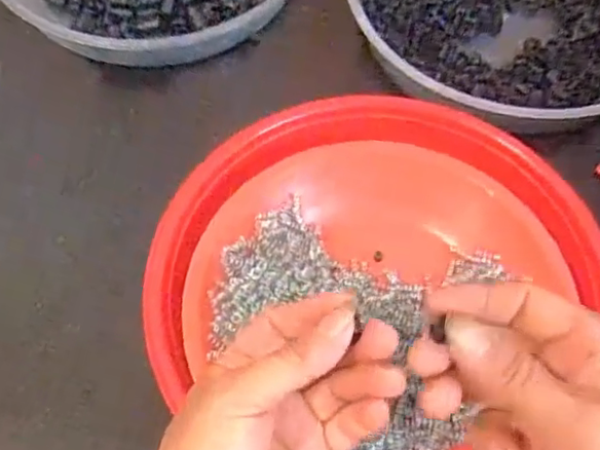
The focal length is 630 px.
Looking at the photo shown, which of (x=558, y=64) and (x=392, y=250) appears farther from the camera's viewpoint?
(x=558, y=64)

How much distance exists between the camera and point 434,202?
0.367m

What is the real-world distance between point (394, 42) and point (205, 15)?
5.04 inches

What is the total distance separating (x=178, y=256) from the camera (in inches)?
13.40

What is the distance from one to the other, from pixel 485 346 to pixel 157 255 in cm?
18.2

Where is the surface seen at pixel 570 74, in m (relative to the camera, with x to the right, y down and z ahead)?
(0.172, -0.095, 0.415)

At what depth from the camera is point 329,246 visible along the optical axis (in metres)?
0.361

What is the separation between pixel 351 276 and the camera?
0.348m

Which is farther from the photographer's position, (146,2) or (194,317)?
(146,2)

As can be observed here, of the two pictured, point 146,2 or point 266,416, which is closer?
point 266,416

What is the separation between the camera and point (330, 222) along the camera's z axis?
0.364m

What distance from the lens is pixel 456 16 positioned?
1.485 feet

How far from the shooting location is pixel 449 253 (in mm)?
358

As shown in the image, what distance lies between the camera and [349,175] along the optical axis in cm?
37.2

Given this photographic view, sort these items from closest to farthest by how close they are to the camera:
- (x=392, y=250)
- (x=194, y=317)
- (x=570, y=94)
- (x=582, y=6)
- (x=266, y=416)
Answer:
(x=266, y=416) < (x=194, y=317) < (x=392, y=250) < (x=570, y=94) < (x=582, y=6)

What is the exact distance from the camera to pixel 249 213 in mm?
352

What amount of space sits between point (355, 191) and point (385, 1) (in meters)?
0.161

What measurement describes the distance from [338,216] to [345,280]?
42 mm

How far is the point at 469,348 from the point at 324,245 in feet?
0.458

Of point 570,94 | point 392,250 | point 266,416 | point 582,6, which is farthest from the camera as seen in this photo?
point 582,6

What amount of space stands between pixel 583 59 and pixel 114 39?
0.310 metres

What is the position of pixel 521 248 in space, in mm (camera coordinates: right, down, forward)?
(120, 13, 349)

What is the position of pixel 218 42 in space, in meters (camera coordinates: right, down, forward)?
(-0.056, -0.124, 0.437)
